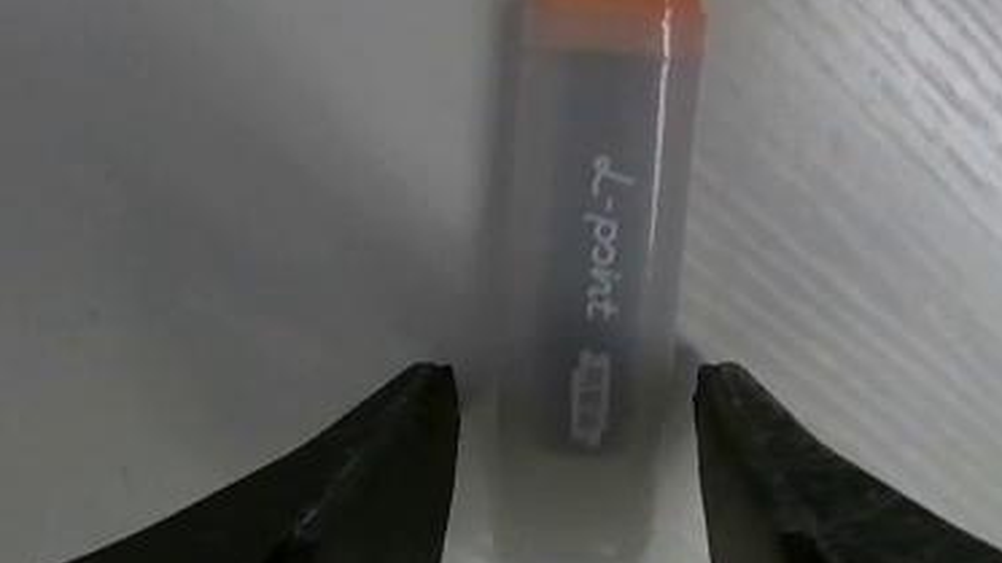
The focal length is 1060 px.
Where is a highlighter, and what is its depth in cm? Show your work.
Position in the image: (610, 63)
Endpoints: (514, 176), (685, 192)
Size in the image = sqrt((685 - 514)**2 + (192 - 176)**2) = 172 px
True size ~ 2.3 cm
Depth = focal length * true size / size in the image = 1060 * 2.3 / 172 = 14.2 cm
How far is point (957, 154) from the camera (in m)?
0.146
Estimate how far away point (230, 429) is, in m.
0.144
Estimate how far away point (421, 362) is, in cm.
14.4
